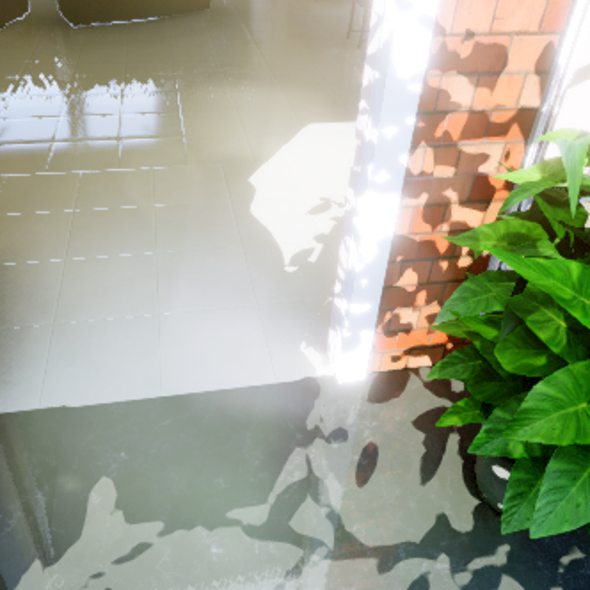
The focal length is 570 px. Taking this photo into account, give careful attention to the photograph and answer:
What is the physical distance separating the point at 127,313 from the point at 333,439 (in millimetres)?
1192

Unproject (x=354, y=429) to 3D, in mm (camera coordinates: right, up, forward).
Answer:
(235, -529, 2421)

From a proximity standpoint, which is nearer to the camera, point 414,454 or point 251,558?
point 251,558

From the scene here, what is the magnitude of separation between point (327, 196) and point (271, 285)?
1.04 m

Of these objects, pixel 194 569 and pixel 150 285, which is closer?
pixel 194 569

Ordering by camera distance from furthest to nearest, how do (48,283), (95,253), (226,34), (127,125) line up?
(226,34)
(127,125)
(95,253)
(48,283)

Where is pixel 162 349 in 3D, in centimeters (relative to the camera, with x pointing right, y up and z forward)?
(-62, -24, 267)

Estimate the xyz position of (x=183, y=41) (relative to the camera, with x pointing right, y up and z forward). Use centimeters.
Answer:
(-133, 302, 638)

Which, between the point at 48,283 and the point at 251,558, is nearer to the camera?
the point at 251,558

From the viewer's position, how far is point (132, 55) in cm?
588

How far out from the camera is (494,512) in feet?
7.21

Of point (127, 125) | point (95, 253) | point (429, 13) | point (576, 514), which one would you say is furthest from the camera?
point (127, 125)

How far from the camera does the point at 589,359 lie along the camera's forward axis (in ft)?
4.43

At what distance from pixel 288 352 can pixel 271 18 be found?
245 inches

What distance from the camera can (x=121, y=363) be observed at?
258 cm

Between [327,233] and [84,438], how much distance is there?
6.05ft

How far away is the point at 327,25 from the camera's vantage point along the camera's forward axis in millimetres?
7257

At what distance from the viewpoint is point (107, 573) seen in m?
1.92

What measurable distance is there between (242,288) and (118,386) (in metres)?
0.85

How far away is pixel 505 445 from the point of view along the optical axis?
1544 mm

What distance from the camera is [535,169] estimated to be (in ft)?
5.00

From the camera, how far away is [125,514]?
2072 mm

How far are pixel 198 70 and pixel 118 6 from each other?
194cm
